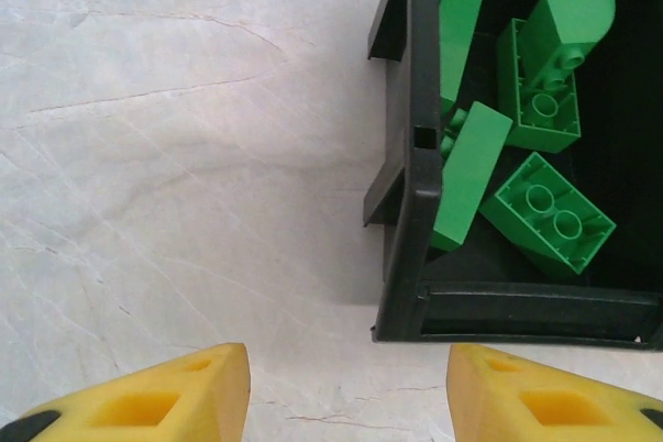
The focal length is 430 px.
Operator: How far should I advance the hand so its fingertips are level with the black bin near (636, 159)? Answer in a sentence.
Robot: The remaining forward travel before the fingers are even with the black bin near (636, 159) is 10.1 cm.
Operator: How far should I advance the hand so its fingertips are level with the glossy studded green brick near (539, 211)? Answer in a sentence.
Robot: The remaining forward travel before the fingers are even with the glossy studded green brick near (539, 211) is 9.5 cm.
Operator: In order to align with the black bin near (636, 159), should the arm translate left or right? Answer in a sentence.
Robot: Compared with the jaws, the black bin near (636, 159) is off to the right.
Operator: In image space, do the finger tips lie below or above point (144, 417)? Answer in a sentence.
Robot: The finger tips appear above point (144, 417) in the picture.
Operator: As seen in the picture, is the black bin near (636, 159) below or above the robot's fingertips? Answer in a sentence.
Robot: In the picture, the black bin near (636, 159) is above the robot's fingertips.
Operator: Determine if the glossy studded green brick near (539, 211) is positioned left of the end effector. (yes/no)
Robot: No
